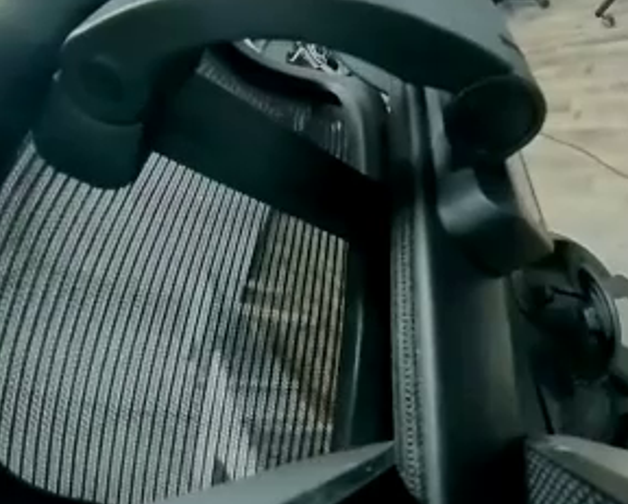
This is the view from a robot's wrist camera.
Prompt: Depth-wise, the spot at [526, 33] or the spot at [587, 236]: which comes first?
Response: the spot at [587, 236]

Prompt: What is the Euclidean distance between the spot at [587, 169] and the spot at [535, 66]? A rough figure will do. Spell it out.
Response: seventy-three centimetres

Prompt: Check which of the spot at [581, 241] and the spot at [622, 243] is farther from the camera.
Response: the spot at [581, 241]

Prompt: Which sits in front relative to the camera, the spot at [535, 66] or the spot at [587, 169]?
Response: the spot at [587, 169]

